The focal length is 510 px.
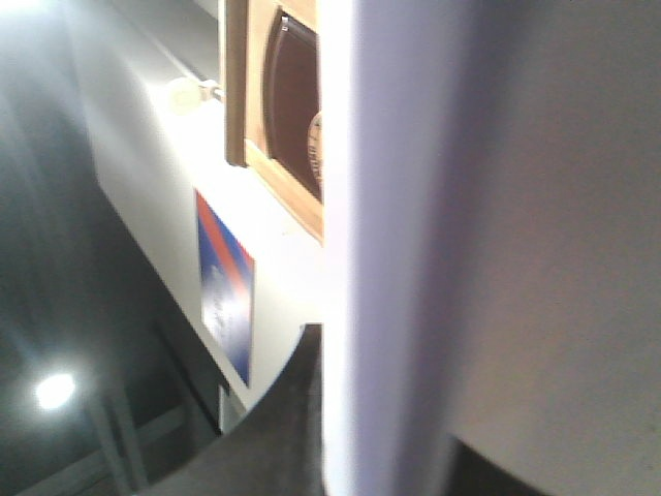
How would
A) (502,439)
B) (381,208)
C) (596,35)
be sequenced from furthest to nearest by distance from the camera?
(502,439) > (596,35) > (381,208)

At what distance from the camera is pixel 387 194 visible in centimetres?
6.3

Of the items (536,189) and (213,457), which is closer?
(213,457)

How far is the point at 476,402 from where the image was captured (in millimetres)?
176

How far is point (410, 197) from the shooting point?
0.210 ft

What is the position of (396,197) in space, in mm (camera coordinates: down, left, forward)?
(-4, -8, 63)

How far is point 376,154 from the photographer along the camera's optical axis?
6.1 centimetres

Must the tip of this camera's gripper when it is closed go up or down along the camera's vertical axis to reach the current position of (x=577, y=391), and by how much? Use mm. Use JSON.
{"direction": "down", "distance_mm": 42}

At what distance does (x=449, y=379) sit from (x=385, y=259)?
3.3 cm

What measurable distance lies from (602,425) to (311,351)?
260mm

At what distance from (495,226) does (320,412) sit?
5.5 centimetres

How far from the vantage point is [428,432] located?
74mm

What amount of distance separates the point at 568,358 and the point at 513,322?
0.06m

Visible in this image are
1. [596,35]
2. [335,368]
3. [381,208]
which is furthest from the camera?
[596,35]

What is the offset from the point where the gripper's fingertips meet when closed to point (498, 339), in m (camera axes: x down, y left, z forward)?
(0.001, -0.049, 0.031)

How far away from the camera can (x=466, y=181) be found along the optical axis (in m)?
0.07

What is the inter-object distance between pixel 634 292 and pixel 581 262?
4.2 cm

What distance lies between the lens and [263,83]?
960mm

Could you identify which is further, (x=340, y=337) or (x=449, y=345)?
(x=340, y=337)

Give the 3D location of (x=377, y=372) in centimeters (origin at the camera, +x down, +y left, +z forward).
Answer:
(2.6, -0.8, 9.5)

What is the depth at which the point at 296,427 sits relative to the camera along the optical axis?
7.5 centimetres

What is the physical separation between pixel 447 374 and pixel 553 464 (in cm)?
29.3

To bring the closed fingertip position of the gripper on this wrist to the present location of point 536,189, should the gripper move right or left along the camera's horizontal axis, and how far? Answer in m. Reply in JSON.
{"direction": "right", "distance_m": 0.045}

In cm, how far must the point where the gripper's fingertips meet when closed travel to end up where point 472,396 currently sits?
7.3

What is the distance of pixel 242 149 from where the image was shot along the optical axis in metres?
1.10

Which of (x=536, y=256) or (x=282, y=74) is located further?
(x=282, y=74)

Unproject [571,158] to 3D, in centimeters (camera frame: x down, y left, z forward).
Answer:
(-1.9, -6.0, 13.0)
